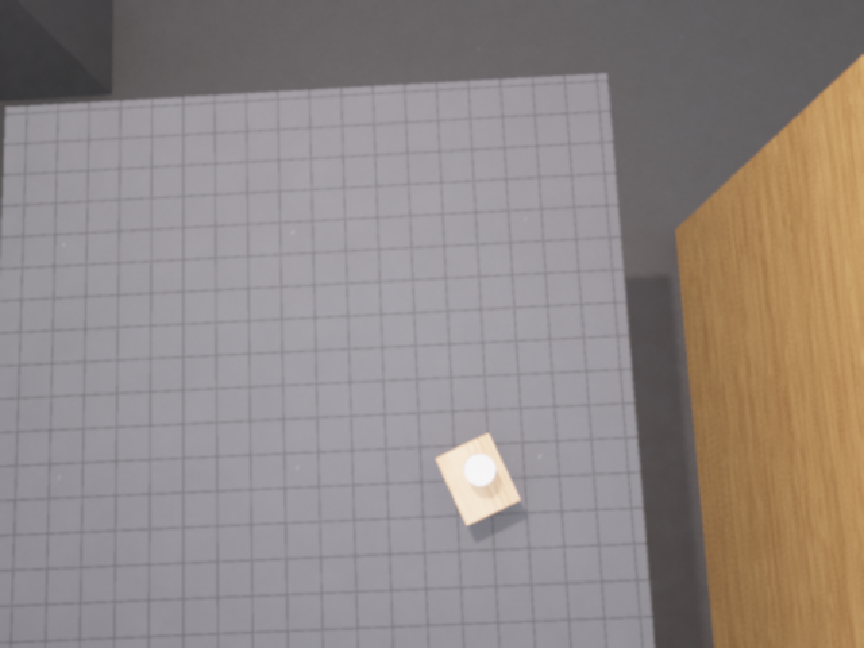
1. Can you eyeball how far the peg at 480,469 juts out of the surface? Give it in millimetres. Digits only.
33
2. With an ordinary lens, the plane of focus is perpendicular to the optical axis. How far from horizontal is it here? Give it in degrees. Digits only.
8
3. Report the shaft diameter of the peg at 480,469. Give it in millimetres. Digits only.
32
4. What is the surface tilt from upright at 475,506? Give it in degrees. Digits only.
90
